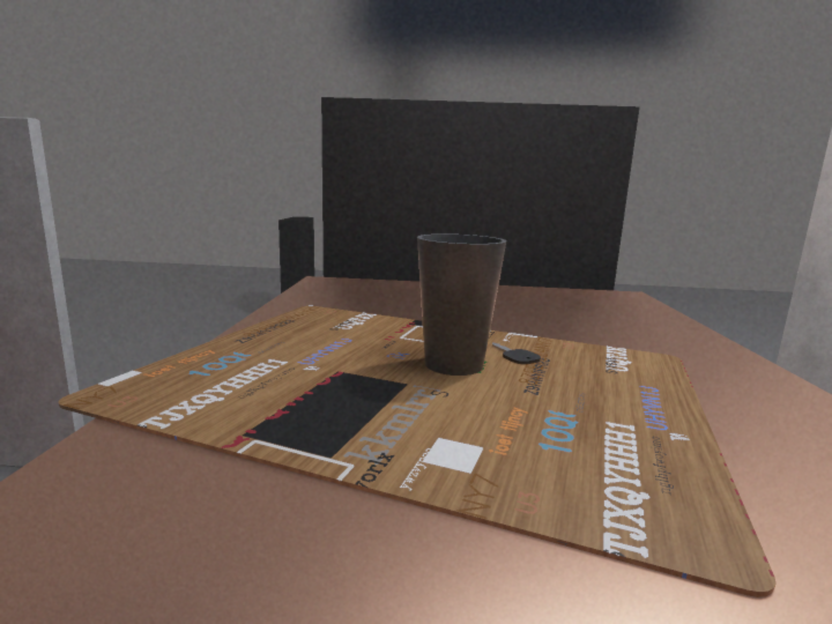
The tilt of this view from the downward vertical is 75 degrees.
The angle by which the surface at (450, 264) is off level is 84 degrees.
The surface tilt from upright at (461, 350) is 6 degrees.
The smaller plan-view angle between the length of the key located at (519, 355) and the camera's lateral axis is 59 degrees.
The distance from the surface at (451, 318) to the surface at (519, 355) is 9.1 cm.
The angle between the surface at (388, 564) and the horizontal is 0 degrees.
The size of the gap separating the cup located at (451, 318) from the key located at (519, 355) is 2.5 cm.
